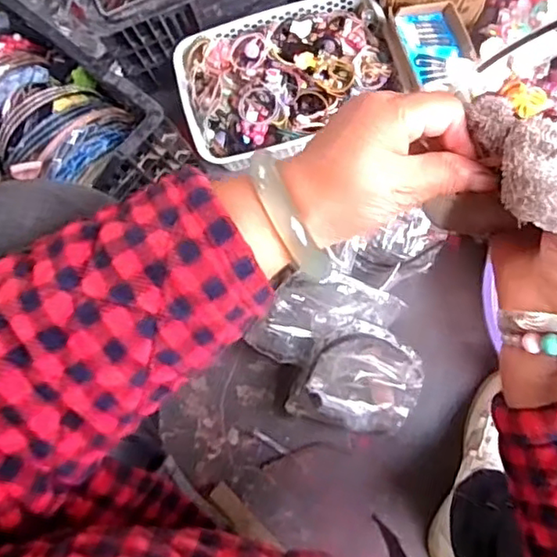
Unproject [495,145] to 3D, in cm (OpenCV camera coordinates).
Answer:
(11.0, -6.7, 27.5)

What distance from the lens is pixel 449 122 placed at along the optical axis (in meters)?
0.283

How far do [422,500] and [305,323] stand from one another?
0.876ft

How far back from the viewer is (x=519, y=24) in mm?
760

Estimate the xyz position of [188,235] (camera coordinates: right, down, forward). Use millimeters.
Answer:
(-40, -24, 280)

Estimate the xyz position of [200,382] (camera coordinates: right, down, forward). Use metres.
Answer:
(-0.092, 0.121, 0.822)

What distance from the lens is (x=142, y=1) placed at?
698mm

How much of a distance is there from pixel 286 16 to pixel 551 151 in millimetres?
624

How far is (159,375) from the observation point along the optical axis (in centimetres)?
30.8

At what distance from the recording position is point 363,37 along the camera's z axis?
0.762m

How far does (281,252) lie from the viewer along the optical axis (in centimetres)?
29.3

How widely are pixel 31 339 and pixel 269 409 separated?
0.554 m

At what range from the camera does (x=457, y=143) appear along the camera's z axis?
0.950 ft

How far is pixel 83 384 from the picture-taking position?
0.960 feet

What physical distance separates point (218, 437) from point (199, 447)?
1.02 inches

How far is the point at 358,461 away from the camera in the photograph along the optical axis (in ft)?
2.588
